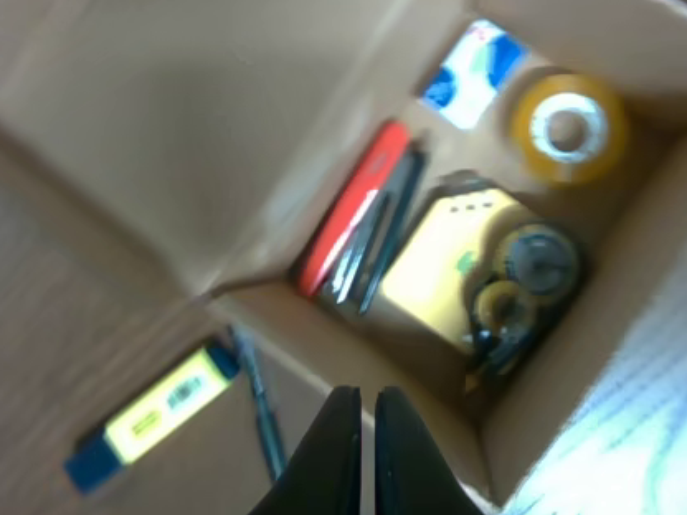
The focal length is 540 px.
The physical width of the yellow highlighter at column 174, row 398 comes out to 26 millimetres.
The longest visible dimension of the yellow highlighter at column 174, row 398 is 117 millimetres.
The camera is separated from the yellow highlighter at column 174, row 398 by 297 millimetres.
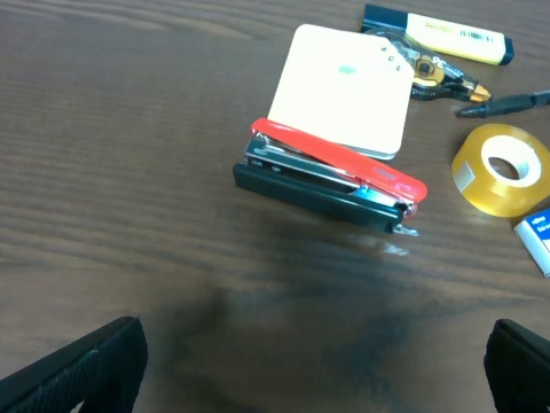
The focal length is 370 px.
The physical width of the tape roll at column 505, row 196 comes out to 53 millimetres.
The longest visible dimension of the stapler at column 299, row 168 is 96 millimetres.
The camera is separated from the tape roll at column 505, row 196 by 205 millimetres.
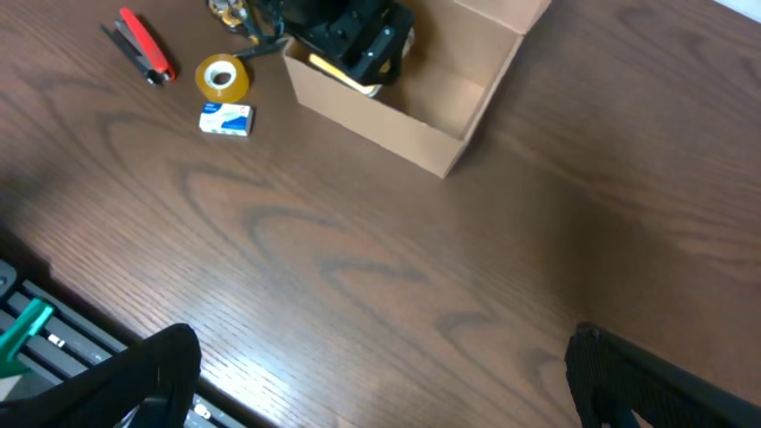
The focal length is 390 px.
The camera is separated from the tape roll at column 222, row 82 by 446 millimetres.
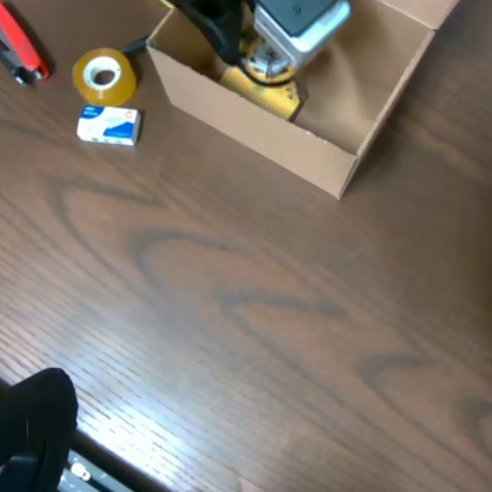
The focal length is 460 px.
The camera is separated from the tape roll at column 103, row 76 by 446 millimetres.
